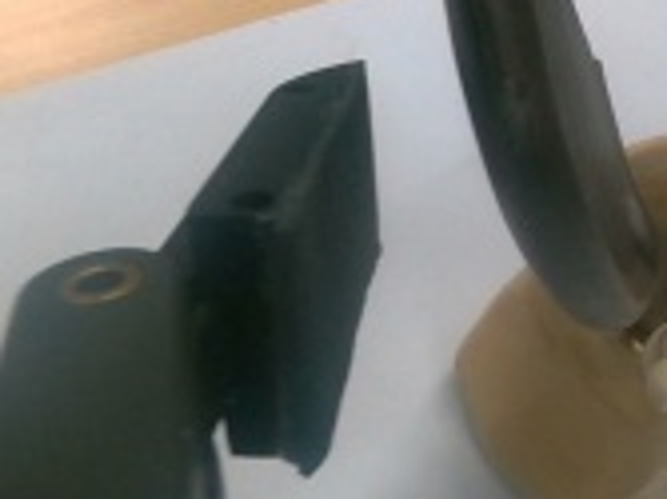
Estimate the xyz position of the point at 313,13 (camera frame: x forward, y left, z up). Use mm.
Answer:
(313, 6, 84)

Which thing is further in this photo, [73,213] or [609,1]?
[609,1]

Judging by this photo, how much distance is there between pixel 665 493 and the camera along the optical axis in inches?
7.87

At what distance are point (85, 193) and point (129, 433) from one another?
0.676ft

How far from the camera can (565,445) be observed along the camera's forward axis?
0.639ft

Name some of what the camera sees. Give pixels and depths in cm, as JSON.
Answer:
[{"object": "dark spoon", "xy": [529, 77], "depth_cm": 5.7}, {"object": "wooden cup", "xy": [581, 405], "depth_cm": 18.4}]

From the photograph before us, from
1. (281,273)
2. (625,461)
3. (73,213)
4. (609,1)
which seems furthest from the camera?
(609,1)

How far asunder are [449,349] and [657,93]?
0.472 ft

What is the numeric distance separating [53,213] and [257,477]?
0.094 m

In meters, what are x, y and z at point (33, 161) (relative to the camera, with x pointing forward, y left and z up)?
(0.266, 0.082, 0.025)

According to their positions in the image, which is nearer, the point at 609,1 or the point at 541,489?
the point at 541,489

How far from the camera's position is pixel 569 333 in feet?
0.585

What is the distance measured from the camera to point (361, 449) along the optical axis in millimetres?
230

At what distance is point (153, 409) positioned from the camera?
68 millimetres

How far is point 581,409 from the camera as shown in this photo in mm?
184

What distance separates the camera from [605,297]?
0.083 metres

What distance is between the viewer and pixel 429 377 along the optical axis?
0.797 ft

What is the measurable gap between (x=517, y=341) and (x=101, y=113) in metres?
0.150
